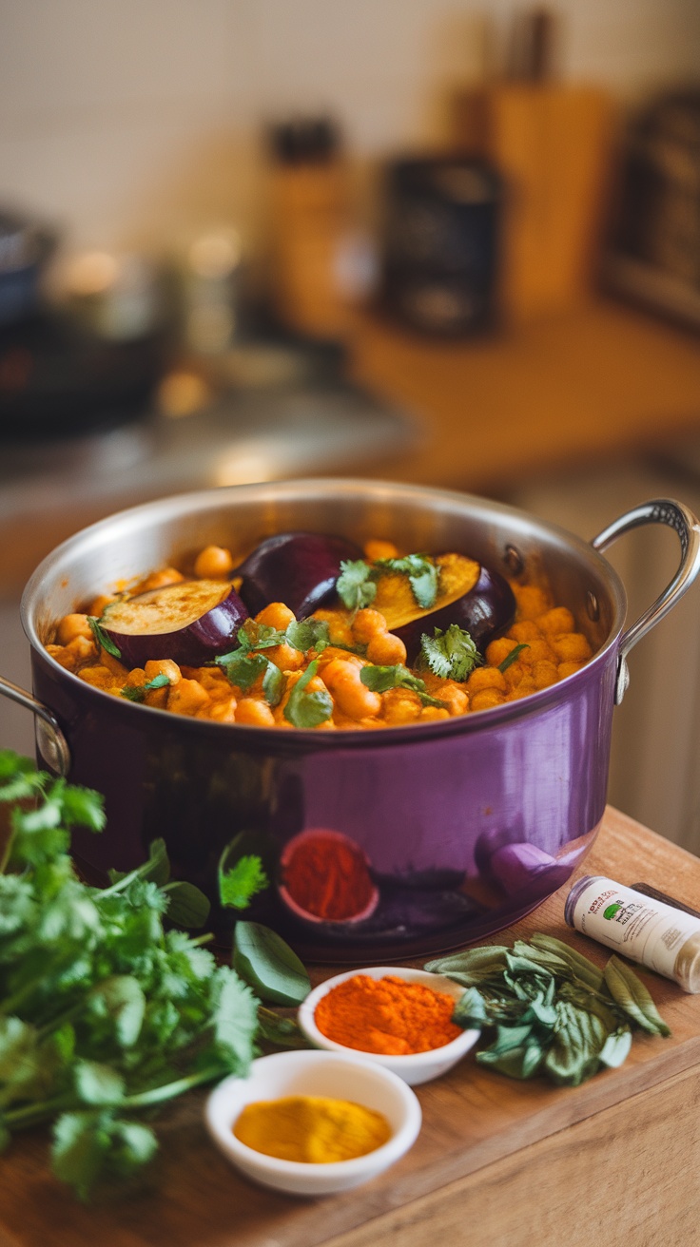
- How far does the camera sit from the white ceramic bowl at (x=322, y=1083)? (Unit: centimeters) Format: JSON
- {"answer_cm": 68.5}
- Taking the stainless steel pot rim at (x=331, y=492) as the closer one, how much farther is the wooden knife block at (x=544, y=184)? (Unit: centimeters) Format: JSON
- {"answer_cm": 86.6}
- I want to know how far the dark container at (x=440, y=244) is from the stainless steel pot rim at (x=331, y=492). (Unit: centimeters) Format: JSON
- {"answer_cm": 82.6}
